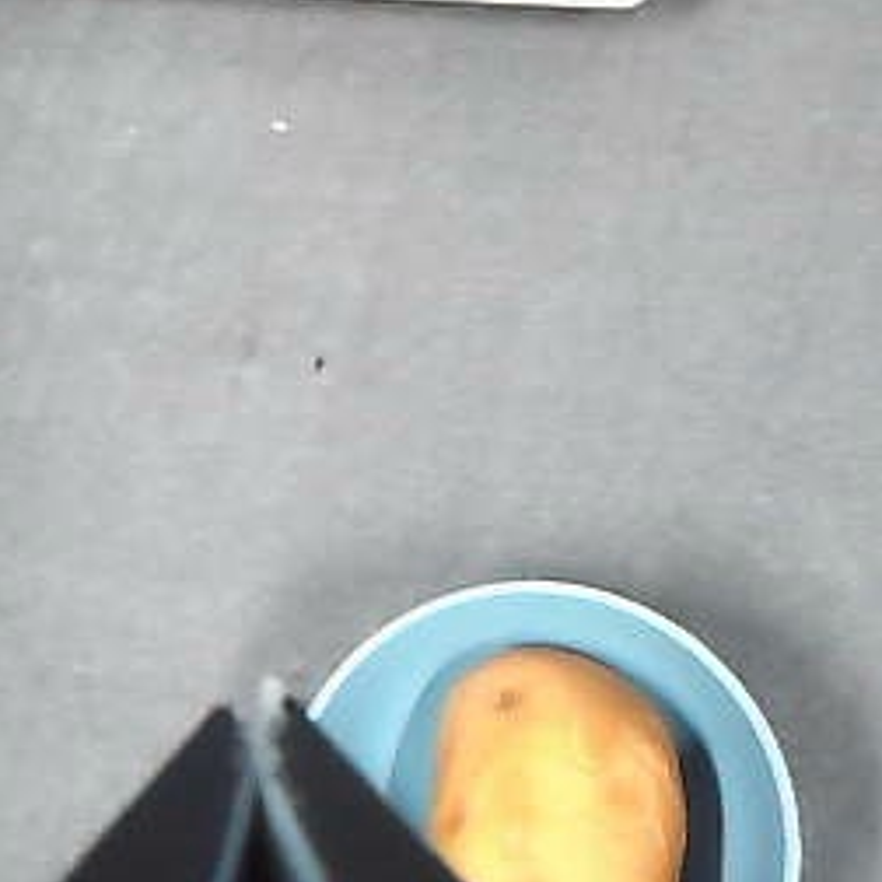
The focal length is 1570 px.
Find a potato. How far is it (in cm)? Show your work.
Location: (558, 810)
Endpoints: (431, 821), (682, 836)
Size in pixels = √((682 − 431)² + (836 − 821)²) = 251 px
Real size ≈ 5.9 cm
Distance from the camera = focal length × real size ÷ size in pixels = 1570 × 5.9 ÷ 251 = 36.9 cm
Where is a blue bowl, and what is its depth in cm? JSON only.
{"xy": [376, 705], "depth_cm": 41.4}
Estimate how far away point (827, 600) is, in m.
0.43
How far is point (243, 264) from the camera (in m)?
0.52
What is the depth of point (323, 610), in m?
0.46
